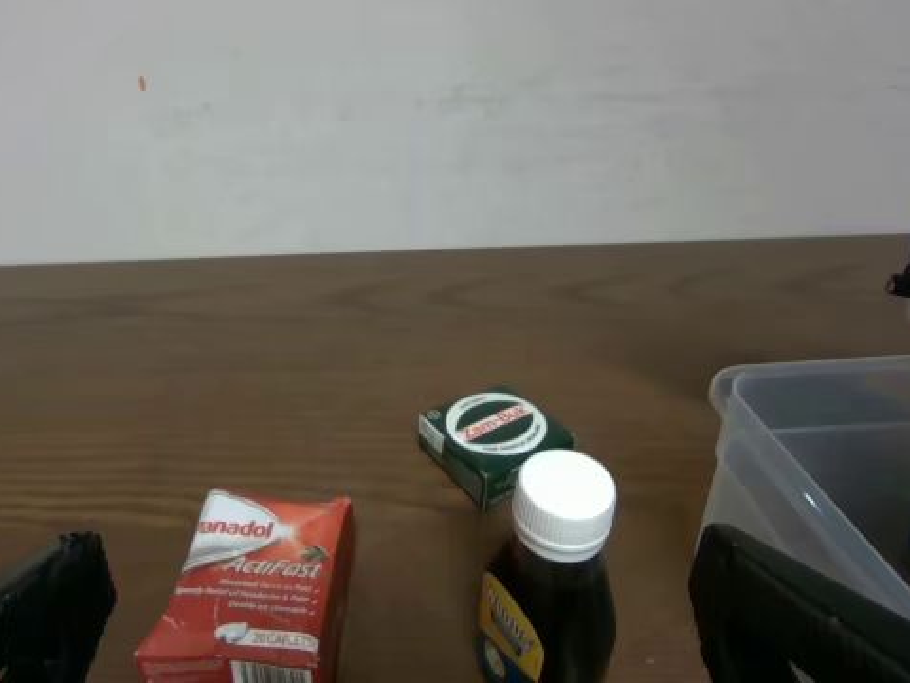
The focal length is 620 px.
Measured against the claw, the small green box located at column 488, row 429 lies right.
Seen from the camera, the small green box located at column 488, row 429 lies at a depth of thirty-four centimetres.
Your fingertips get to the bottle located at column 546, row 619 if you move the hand five centimetres right, nine centimetres down and seven centimetres forward.
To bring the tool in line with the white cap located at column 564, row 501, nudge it right.
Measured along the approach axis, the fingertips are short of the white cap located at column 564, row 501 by seven centimetres.
